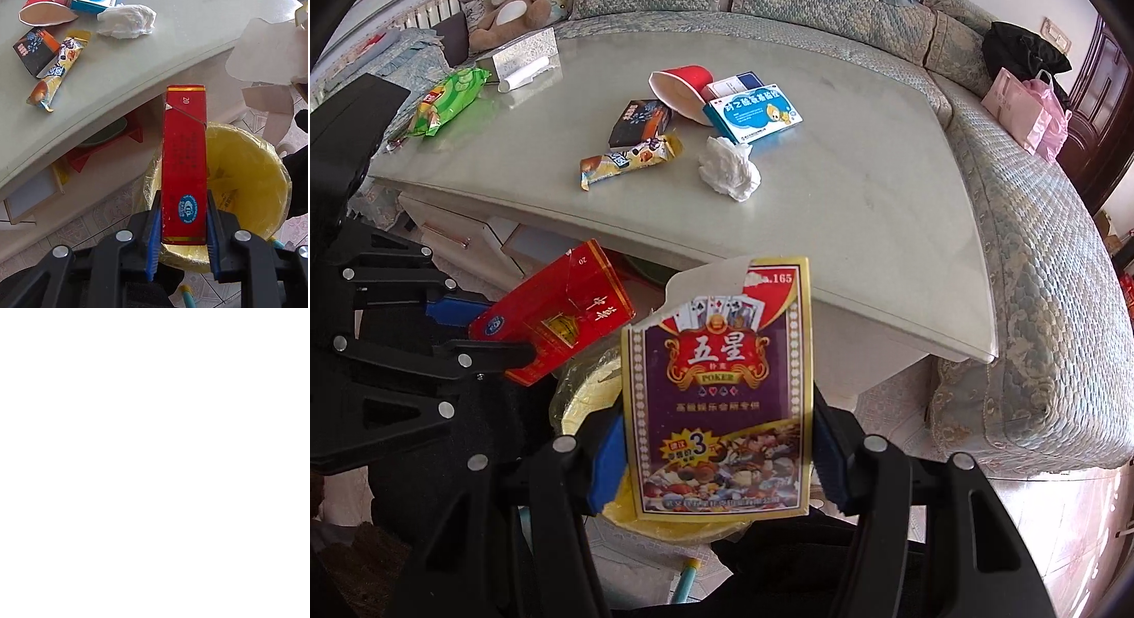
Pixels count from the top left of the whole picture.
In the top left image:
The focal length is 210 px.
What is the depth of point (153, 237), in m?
0.079
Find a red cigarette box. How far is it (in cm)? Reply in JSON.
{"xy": [185, 163], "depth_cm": 10.4}
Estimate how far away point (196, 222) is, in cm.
9.7
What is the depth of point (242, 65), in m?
0.132
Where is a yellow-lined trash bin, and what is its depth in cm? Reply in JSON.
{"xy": [251, 173], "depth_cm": 43.5}
